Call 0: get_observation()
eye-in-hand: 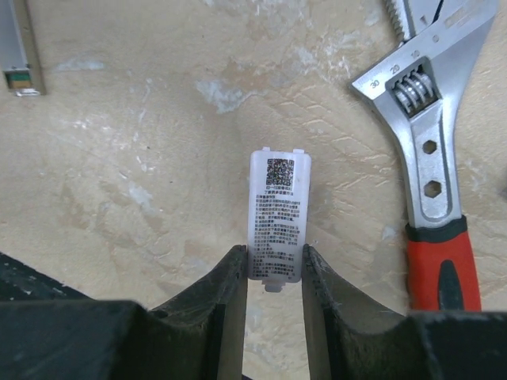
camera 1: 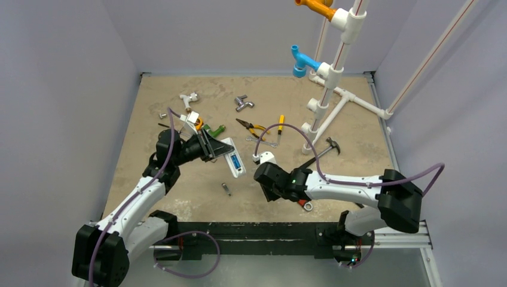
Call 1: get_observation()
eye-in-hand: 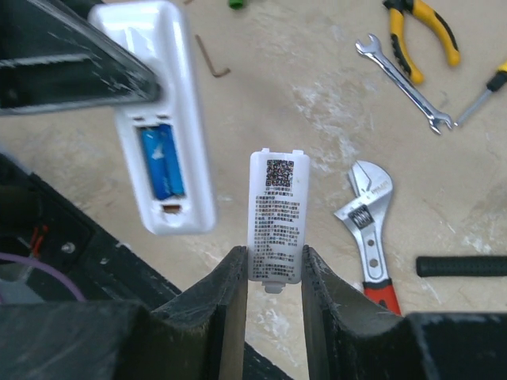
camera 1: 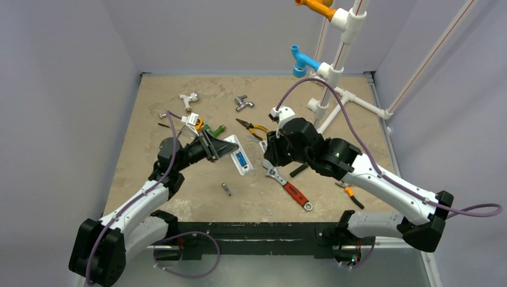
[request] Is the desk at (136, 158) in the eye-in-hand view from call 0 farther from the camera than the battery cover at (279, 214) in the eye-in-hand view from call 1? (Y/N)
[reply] Y
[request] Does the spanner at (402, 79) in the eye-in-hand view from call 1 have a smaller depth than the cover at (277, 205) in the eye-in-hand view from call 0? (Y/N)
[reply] N
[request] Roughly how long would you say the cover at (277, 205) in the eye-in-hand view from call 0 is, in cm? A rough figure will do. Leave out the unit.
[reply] 6
